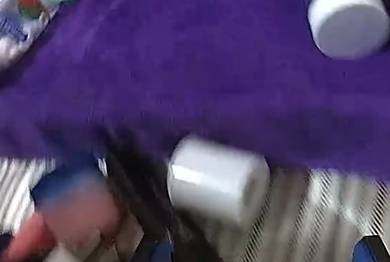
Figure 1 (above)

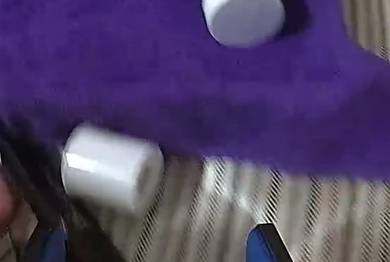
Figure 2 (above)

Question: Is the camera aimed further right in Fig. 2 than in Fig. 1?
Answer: Yes

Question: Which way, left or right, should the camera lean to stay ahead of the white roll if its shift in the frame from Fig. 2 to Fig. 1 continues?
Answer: Right

